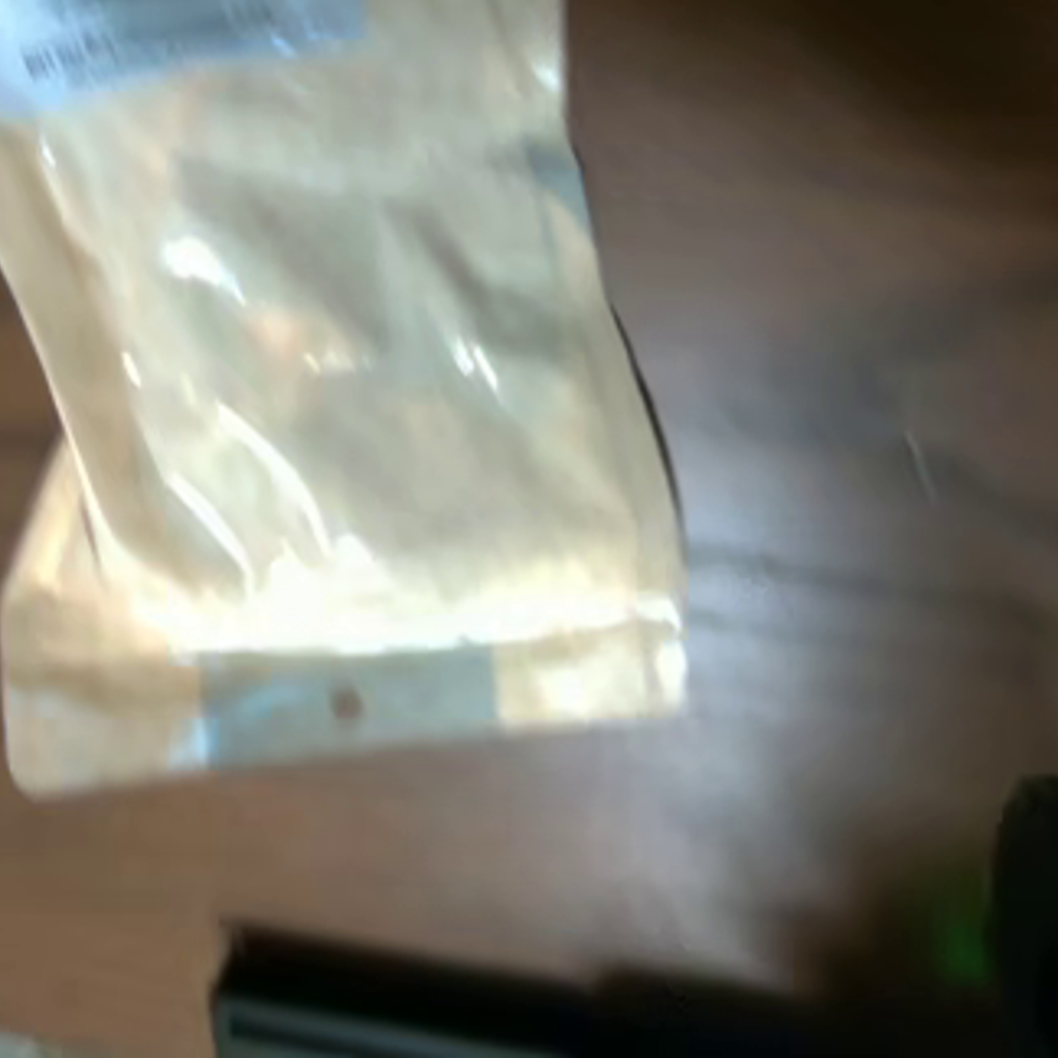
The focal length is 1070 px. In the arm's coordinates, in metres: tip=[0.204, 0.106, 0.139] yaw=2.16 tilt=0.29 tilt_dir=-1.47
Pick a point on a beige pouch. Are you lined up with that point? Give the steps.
Beige pouch: at (351, 556)
Spot straight below the gripper: (547, 439)
Error right in the image ≈ -0.039 m
Error up in the image ≈ -0.026 m
Image right, in the arm's axes = (cos(yaw), sin(yaw)) = (cos(2.16), sin(2.16)) = (-0.556, 0.831)
Image up, in the arm's axes = (-sin(yaw), cos(yaw)) = (-0.831, -0.556)
Move = error right * image right + error up * image up = -0.039 * (-0.556, 0.831) + (-0.026) * (-0.831, -0.556) = (0.043, -0.018) m
Target = tip + move = (0.204, 0.106) + (0.043, -0.018) = (0.247, 0.088) m
Length of the move = sqrt(0.043^2 + (-0.018)^2) = 0.047 m
Lined up (within 0.02 m)? 0.047 >= 0.02, so no
